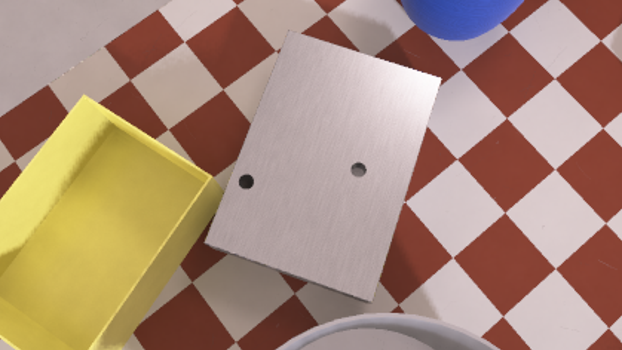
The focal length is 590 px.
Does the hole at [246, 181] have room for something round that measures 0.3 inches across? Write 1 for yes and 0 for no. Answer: 1
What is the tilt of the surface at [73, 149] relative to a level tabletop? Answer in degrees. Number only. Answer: 90
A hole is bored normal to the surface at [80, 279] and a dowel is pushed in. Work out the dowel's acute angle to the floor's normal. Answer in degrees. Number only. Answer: 0
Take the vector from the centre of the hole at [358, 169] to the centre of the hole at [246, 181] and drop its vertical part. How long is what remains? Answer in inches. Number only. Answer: 3.3
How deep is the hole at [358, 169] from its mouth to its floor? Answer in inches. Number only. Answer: 0.7
